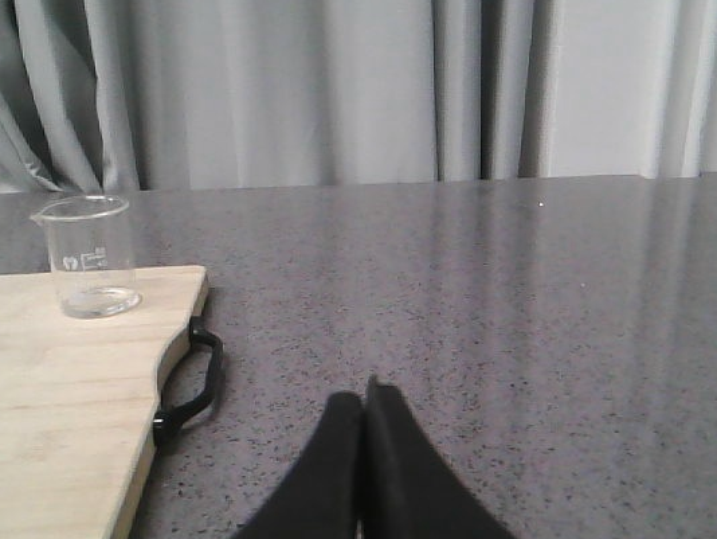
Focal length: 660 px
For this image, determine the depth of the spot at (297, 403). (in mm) 326 mm
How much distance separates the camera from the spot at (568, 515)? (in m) 0.249 m
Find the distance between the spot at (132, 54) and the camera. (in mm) 736 mm
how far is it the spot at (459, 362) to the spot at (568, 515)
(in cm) 12.2 cm
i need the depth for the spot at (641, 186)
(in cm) 73.3 cm
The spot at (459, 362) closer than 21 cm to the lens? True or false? False
